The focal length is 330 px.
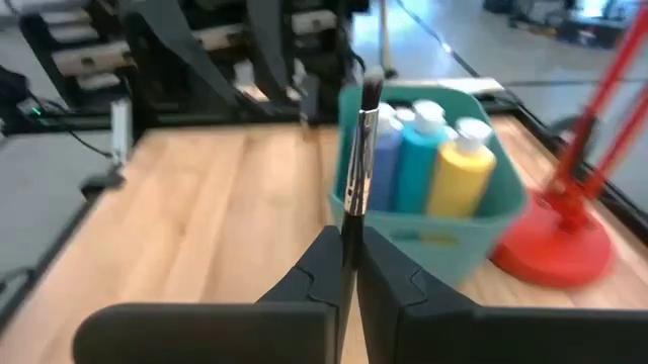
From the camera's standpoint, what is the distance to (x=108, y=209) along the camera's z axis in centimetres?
46.5

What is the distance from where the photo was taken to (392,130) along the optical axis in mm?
336

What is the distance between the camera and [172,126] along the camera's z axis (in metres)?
0.64

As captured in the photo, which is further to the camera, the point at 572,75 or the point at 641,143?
the point at 572,75

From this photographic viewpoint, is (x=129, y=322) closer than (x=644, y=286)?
Yes

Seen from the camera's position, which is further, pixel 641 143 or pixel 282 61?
pixel 641 143

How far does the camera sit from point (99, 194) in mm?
493

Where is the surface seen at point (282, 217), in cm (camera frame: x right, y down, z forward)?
(-5.2, 4.6, 44.6)

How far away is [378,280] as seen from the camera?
0.08 metres

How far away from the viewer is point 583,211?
0.36 metres

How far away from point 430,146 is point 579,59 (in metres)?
3.78

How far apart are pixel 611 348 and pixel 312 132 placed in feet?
1.93

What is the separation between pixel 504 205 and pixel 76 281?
47.0 centimetres

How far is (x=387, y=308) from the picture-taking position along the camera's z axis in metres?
0.07

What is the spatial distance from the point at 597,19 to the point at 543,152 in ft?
13.40

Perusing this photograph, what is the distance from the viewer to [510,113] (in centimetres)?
63.8

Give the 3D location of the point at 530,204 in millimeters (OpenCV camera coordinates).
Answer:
(263, 26, 410)
